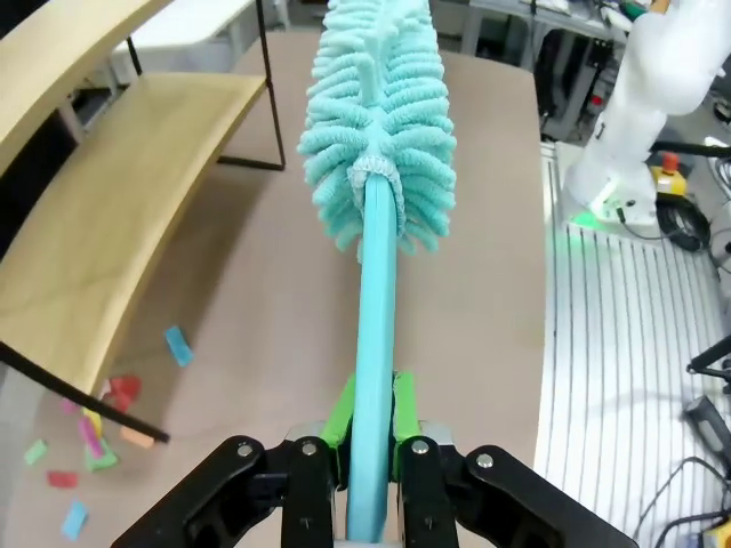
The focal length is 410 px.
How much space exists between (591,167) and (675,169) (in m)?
0.259

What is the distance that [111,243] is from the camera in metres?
0.327

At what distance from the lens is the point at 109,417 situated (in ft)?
0.941

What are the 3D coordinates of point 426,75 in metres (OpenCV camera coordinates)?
(0.022, -0.082, 0.150)

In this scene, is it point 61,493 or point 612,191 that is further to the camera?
point 612,191

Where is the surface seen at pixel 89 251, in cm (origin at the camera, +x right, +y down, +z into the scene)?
(-26.0, -2.7, 32.2)

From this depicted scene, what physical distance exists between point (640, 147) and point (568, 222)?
0.205m

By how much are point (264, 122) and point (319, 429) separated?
63.2 cm

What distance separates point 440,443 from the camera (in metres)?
0.110

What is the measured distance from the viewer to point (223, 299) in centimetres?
48.1

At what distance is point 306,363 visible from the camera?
1.465ft

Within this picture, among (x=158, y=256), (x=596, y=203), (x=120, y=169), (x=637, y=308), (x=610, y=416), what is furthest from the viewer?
(x=596, y=203)

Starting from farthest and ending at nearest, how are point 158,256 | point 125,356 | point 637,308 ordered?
point 637,308
point 125,356
point 158,256

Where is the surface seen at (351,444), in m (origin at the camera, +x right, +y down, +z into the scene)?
(-0.006, 0.047, 0.113)

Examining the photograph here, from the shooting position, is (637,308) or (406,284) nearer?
(406,284)

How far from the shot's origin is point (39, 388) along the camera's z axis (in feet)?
1.330

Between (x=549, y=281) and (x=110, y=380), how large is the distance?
26.70 inches

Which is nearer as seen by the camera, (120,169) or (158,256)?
(158,256)

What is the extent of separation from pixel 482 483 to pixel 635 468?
0.612 m

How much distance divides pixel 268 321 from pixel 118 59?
3.520 feet

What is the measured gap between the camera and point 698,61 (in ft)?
1.268

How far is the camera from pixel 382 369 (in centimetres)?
11.7

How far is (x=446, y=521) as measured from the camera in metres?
0.081
